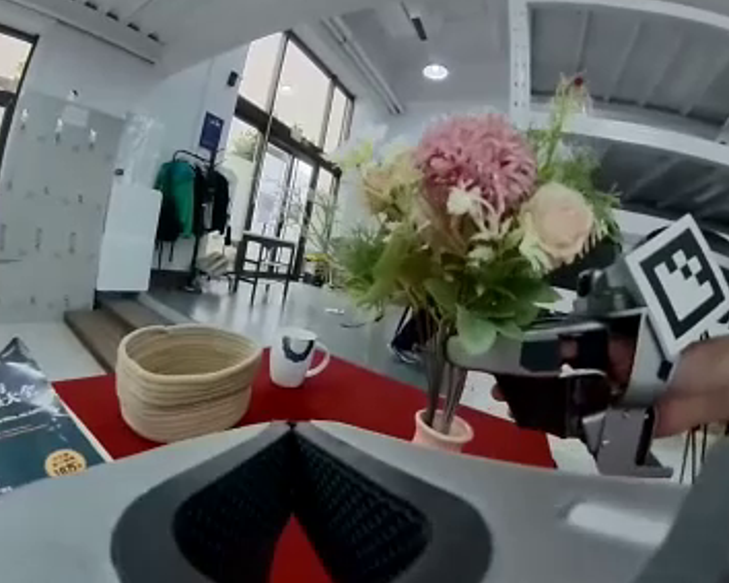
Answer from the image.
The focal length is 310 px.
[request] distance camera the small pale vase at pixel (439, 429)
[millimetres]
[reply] 239 mm.
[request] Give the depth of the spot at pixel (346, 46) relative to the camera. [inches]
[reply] 178.8 in.
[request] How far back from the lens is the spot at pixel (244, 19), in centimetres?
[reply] 184.8 cm.
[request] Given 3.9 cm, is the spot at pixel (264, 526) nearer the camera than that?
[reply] No.
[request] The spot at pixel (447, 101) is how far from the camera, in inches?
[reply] 235.3 in.
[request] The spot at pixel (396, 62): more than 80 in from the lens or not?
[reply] Yes.
